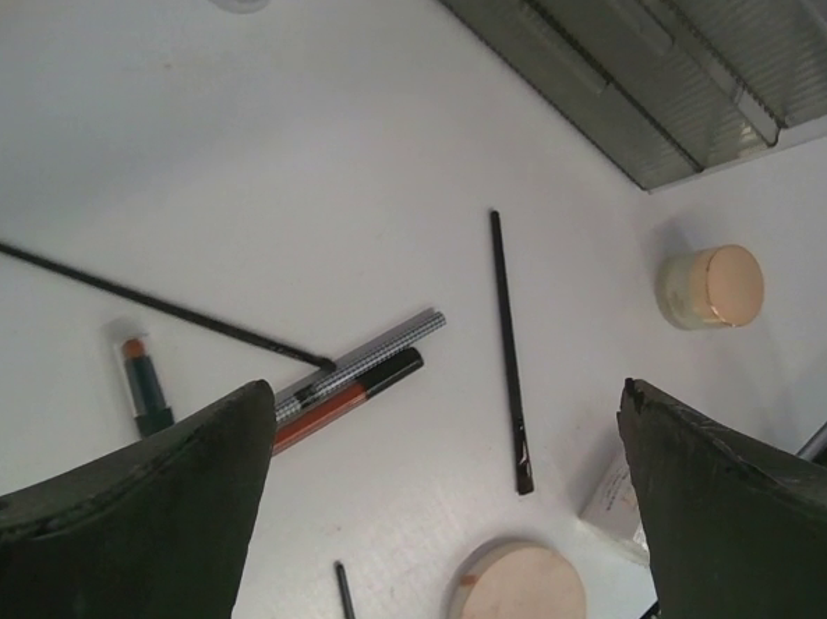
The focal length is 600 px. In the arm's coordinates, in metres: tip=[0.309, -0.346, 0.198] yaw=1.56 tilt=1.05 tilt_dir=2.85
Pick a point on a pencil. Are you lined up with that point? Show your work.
Pencil: at (508, 352)
Going straight down, the gripper lands at: (296, 386)
Offset right in the picture ≈ 0.128 m
Offset up in the picture ≈ 0.020 m
Picture right, in the arm's axes = (cos(yaw), sin(yaw)) = (cos(1.56), sin(1.56)) = (0.011, 1.000)
Picture up, in the arm's axes = (-sin(yaw), cos(yaw)) = (-1.000, 0.011)
Move = offset right * picture right + offset up * picture up = 0.128 * (0.011, 1.000) + 0.020 * (-1.000, 0.011) = (-0.019, 0.128) m
New position = tip + move = (0.309, -0.346) + (-0.019, 0.128) = (0.290, -0.218) m
Distance to move = sqrt((-0.019)^2 + 0.128^2) = 0.129 m
Lined up (within 0.02 m)? 0.129 >= 0.02, so no
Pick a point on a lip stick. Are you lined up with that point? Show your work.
Lip stick: at (347, 396)
Going straight down, the gripper lands at: (296, 386)
Offset right in the picture ≈ 0.026 m
Offset up in the picture ≈ -0.006 m
Picture right, in the arm's axes = (cos(yaw), sin(yaw)) = (cos(1.56), sin(1.56)) = (0.011, 1.000)
Picture up, in the arm's axes = (-sin(yaw), cos(yaw)) = (-1.000, 0.011)
Move = offset right * picture right + offset up * picture up = 0.026 * (0.011, 1.000) + (-0.006) * (-1.000, 0.011) = (0.006, 0.026) m
New position = tip + move = (0.309, -0.346) + (0.006, 0.026) = (0.315, -0.320) m
Distance to move = sqrt(0.006^2 + 0.026^2) = 0.027 m
Lined up (within 0.02 m)? 0.027 >= 0.02, so no
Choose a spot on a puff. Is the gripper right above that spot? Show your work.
Puff: at (516, 597)
Going straight down, the gripper lands at: (296, 386)
Offset right in the picture ≈ 0.132 m
Offset up in the picture ≈ -0.126 m
Picture right, in the arm's axes = (cos(yaw), sin(yaw)) = (cos(1.56), sin(1.56)) = (0.011, 1.000)
Picture up, in the arm's axes = (-sin(yaw), cos(yaw)) = (-1.000, 0.011)
Move = offset right * picture right + offset up * picture up = 0.132 * (0.011, 1.000) + (-0.126) * (-1.000, 0.011) = (0.127, 0.131) m
New position = tip + move = (0.309, -0.346) + (0.127, 0.131) = (0.436, -0.215) m
Distance to move = sqrt(0.127^2 + 0.131^2) = 0.182 m
Lined up (within 0.02 m)? 0.182 >= 0.02, so no
